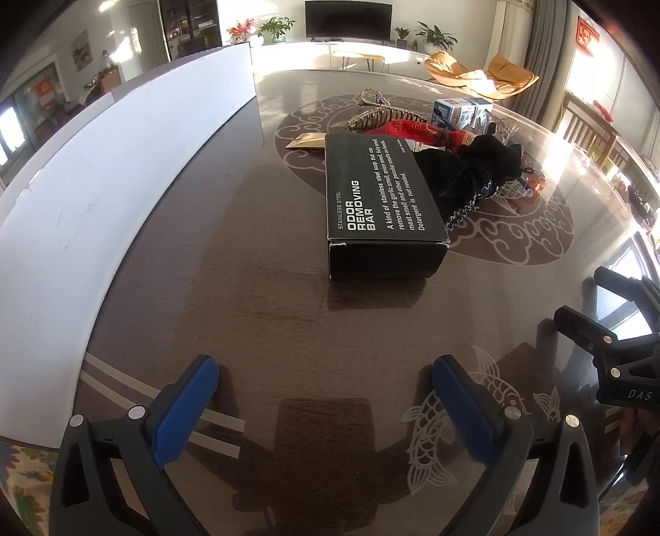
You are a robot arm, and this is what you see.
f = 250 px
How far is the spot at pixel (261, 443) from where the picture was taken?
9 cm
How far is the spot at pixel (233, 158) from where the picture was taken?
19 cm
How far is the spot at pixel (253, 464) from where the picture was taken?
8 cm
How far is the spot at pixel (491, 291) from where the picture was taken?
13 cm
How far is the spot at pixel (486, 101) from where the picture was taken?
23 cm
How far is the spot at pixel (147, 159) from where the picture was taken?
14 cm
